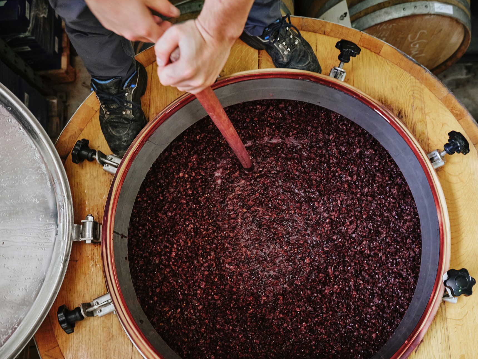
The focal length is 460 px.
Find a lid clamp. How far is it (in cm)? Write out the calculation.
Position in the image: (84, 312)
Endpoints: (57, 321), (111, 302)
Size in the image = √((111 - 57)² + (321 - 302)²) = 57 px
Real size ≈ 15.4 cm
Distance from the camera = focal length × real size / size in the image = 460 × 15.4 / 57 = 124.3 cm
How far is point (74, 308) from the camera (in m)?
1.249
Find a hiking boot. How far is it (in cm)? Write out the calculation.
Position in the image: (121, 109)
Endpoints: (117, 156), (135, 61)
Size in the image = √((135 - 117)² + (156 - 61)²) = 97 px
Real size ≈ 29.1 cm
Distance from the camera = focal length × real size / size in the image = 460 × 29.1 / 97 = 138.0 cm
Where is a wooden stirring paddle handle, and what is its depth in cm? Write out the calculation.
Position in the image: (220, 120)
Endpoints: (174, 50), (251, 170)
Size in the image = √((251 - 174)² + (170 - 50)²) = 143 px
Real size ≈ 36.8 cm
Distance from the camera = focal length × real size / size in the image = 460 × 36.8 / 143 = 118.4 cm
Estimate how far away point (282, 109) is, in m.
1.609
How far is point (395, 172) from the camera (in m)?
1.573
